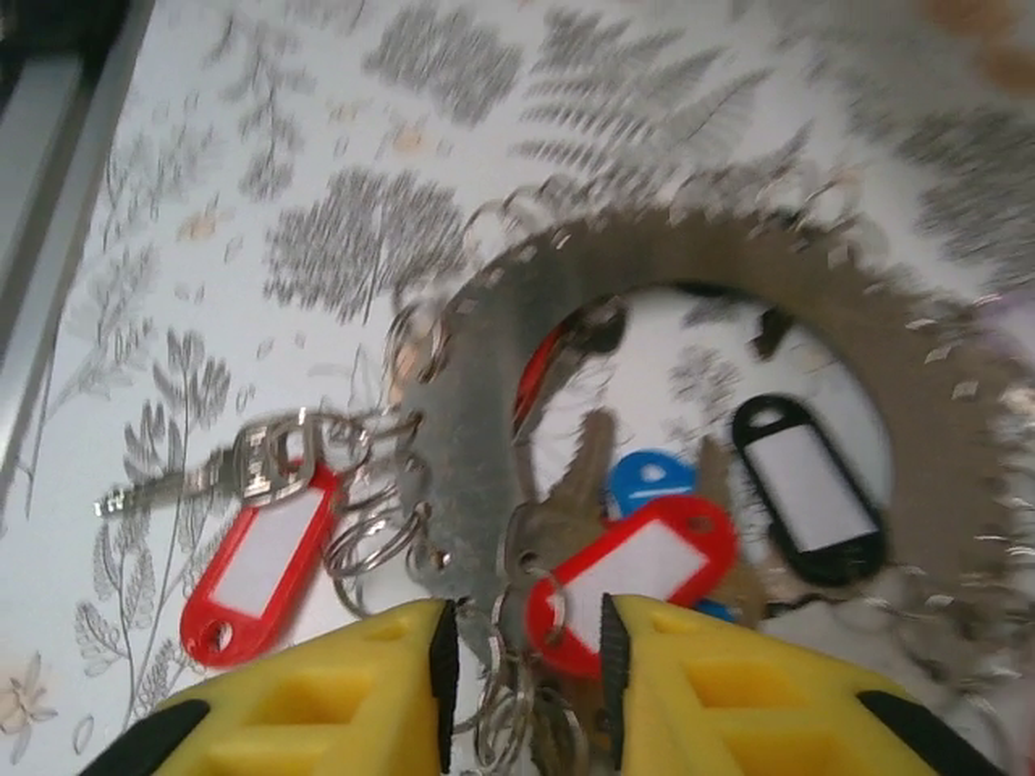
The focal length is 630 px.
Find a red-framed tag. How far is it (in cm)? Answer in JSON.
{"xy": [634, 569], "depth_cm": 12.7}
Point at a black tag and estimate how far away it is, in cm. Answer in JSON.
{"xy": [809, 485], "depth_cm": 14.2}
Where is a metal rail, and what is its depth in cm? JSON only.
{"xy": [49, 210], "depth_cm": 20.0}
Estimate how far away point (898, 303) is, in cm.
17.3
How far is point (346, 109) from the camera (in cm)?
22.1
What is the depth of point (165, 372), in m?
0.17
